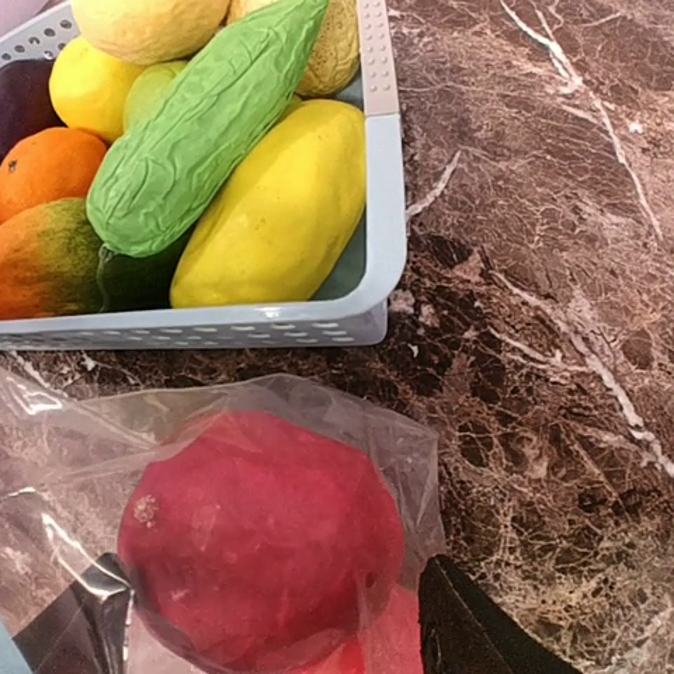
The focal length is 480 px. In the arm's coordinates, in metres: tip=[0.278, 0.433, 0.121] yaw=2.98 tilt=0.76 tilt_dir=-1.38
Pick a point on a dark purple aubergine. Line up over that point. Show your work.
Dark purple aubergine: at (13, 108)
Where the gripper would land: (356, 521)
Gap right in the image ≈ -0.181 m
Gap up in the image ≈ 0.225 m
Image right, in the arm's axes = (cos(yaw), sin(yaw)) = (cos(2.98), sin(2.98)) = (-0.987, 0.161)
Image up, in the arm's axes = (-sin(yaw), cos(yaw)) = (-0.161, -0.987)
Move = gap right × image right + gap up × image up = -0.181 × (-0.987, 0.161) + 0.225 × (-0.161, -0.987) = (0.142, -0.251) m
Goal = tip + move = (0.278, 0.433) + (0.142, -0.251) = (0.420, 0.182) m
Distance to move = √(0.142² + (-0.251)²) = 0.288 m
Lined up already (within 0.02 m)? 0.288 ≥ 0.02, so no
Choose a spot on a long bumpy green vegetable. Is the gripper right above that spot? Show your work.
Long bumpy green vegetable: at (163, 172)
Where the gripper would land: (356, 521)
Gap right in the image ≈ -0.044 m
Gap up in the image ≈ 0.120 m
Image right, in the arm's axes = (cos(yaw), sin(yaw)) = (cos(2.98), sin(2.98)) = (-0.987, 0.161)
Image up, in the arm's axes = (-sin(yaw), cos(yaw)) = (-0.161, -0.987)
Move = gap right × image right + gap up × image up = -0.044 × (-0.987, 0.161) + 0.120 × (-0.161, -0.987) = (0.024, -0.126) m
Goal = tip + move = (0.278, 0.433) + (0.024, -0.126) = (0.302, 0.307) m
Distance to move = √(0.024² + (-0.126)²) = 0.128 m
Lined up (within 0.02 m)? 0.128 ≥ 0.02, so no
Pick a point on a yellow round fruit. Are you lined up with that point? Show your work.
Yellow round fruit: at (141, 31)
Where the gripper would land: (356, 521)
Gap right in the image ≈ -0.061 m
Gap up in the image ≈ 0.197 m
Image right, in the arm's axes = (cos(yaw), sin(yaw)) = (cos(2.98), sin(2.98)) = (-0.987, 0.161)
Image up, in the arm's axes = (-sin(yaw), cos(yaw)) = (-0.161, -0.987)
Move = gap right × image right + gap up × image up = -0.061 × (-0.987, 0.161) + 0.197 × (-0.161, -0.987) = (0.028, -0.204) m
Goal = tip + move = (0.278, 0.433) + (0.028, -0.204) = (0.306, 0.229) m
Distance to move = √(0.028² + (-0.204)²) = 0.206 m
Lined up (within 0.02 m)? 0.206 ≥ 0.02, so no
